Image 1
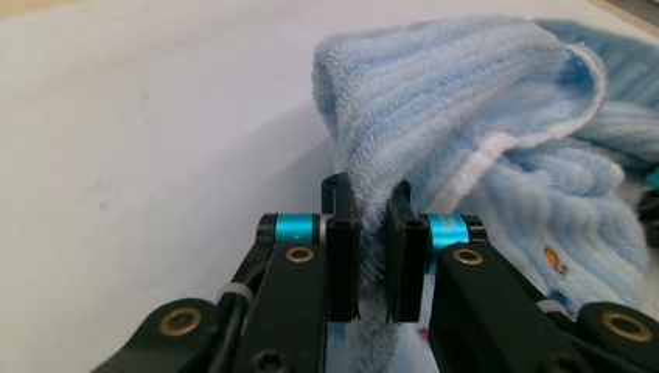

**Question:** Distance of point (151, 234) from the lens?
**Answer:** About 13.1 centimeters.

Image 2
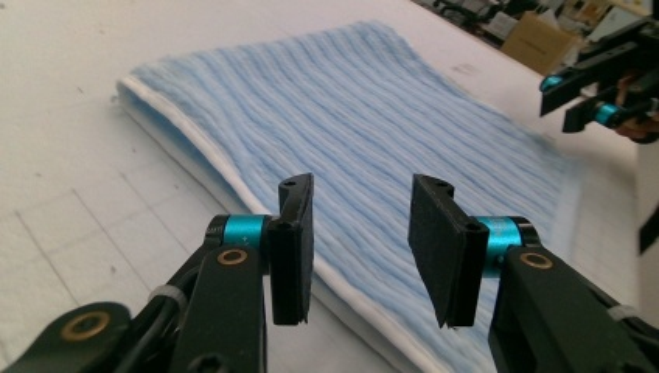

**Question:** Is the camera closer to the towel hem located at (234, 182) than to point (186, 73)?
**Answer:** Yep.

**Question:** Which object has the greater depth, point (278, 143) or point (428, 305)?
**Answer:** Point (278, 143).

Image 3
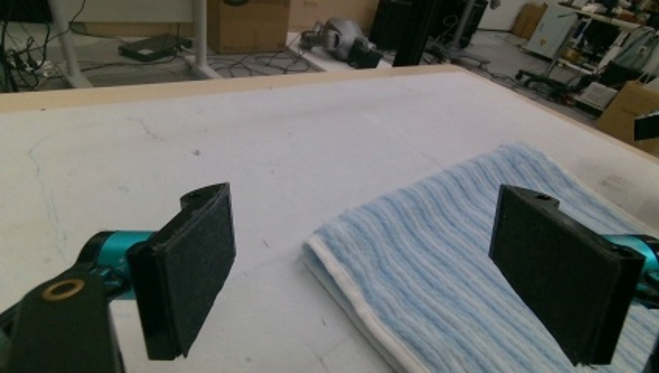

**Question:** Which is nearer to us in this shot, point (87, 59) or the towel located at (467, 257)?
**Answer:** The towel located at (467, 257).

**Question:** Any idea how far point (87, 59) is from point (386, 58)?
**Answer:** About 194.2 centimeters.

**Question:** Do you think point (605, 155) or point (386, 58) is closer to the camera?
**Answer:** Point (605, 155).

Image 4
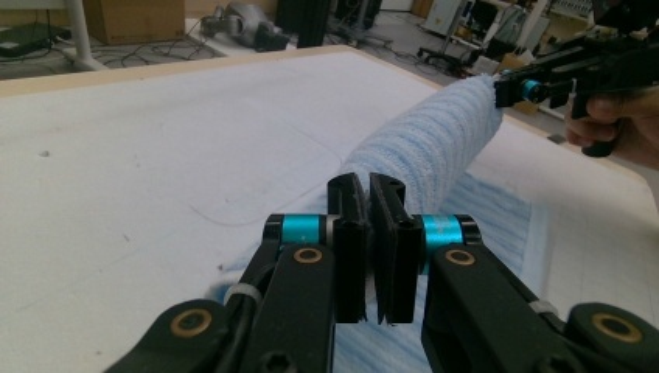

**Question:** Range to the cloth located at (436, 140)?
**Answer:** About 18.7 centimeters.

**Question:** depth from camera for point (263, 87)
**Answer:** About 40.4 centimeters.

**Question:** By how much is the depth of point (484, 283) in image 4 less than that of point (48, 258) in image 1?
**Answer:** 5.8 centimeters.

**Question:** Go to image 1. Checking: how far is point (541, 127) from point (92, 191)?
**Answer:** About 18.5 centimeters.

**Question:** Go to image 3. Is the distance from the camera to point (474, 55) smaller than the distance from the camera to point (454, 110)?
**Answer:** Nope.

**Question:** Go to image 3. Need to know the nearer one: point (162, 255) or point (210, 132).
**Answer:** Point (162, 255).

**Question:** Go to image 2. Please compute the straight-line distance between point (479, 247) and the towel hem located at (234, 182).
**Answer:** About 12.4 centimeters.

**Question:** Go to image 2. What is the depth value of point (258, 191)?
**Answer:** About 17.5 centimeters.

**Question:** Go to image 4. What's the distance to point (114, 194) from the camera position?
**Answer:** About 21.5 centimeters.

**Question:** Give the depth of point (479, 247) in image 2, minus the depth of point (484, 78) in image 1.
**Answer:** -4.4 centimeters.

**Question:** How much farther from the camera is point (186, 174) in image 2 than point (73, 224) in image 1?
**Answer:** 4.1 centimeters.

